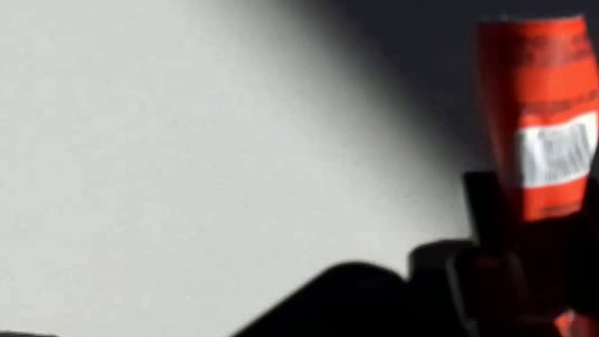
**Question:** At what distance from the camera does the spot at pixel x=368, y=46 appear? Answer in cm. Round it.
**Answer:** 34

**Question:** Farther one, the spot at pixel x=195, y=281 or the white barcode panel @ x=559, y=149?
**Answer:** spot at pixel x=195, y=281

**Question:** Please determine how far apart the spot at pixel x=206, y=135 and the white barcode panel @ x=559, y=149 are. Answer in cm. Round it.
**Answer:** 20

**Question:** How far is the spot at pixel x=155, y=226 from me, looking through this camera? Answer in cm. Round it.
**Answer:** 32

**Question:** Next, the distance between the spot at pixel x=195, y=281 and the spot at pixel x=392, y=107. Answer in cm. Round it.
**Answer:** 11

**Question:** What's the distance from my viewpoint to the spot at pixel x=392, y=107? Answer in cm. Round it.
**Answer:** 34

